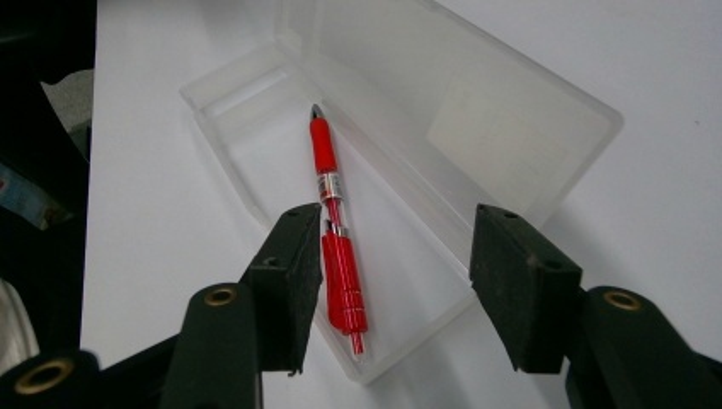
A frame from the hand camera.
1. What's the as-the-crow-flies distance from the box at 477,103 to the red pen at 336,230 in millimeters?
85
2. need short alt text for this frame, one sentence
A black two-fingered gripper reaches toward a red pen in an open translucent case on a white surface.
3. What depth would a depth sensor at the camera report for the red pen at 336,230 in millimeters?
176
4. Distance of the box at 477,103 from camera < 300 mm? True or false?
true
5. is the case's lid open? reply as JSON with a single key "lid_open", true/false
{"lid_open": true}
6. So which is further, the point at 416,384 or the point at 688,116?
point at 688,116
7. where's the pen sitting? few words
in the translucent plastic case
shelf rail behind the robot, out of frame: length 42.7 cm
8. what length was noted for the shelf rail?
42.7 cm
